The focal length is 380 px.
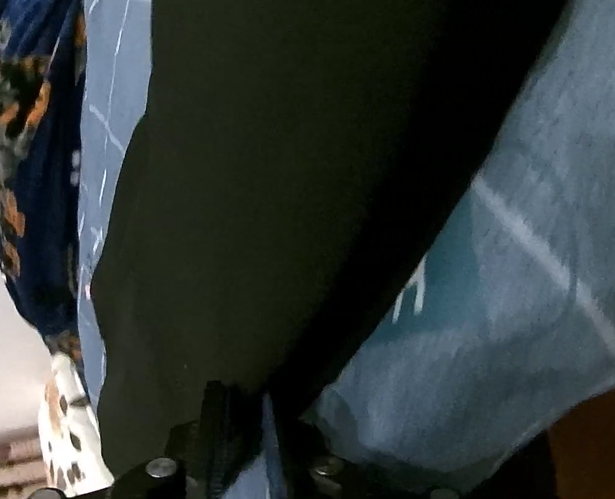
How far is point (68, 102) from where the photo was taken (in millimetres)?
385

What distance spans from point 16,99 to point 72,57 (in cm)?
8.8

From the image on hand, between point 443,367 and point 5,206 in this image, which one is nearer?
point 443,367

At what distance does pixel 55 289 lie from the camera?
20.57 inches

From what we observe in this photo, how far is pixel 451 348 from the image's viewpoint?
70mm

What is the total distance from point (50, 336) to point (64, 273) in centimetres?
17.4

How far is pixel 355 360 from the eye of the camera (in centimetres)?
9.8

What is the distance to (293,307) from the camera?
10.1cm

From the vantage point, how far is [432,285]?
0.251ft

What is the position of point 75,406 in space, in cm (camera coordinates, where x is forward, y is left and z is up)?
(68.7, 51.8, -35.0)

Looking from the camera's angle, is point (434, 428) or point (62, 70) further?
point (62, 70)

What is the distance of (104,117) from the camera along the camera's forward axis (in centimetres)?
29.8

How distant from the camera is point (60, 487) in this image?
2.175ft

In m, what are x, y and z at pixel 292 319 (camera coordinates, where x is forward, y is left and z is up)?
(0.102, 0.004, -0.019)

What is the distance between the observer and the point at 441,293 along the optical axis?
7.4 cm

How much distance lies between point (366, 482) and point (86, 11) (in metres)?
0.492

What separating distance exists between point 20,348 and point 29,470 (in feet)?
1.571

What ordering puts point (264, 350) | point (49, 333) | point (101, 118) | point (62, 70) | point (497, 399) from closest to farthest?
1. point (497, 399)
2. point (264, 350)
3. point (101, 118)
4. point (62, 70)
5. point (49, 333)

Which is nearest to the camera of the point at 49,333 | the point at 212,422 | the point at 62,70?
the point at 212,422

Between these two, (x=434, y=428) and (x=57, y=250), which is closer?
(x=434, y=428)

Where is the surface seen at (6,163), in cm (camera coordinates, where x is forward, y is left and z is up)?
(38.2, 39.1, 13.1)

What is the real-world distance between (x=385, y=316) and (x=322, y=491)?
0.142 ft
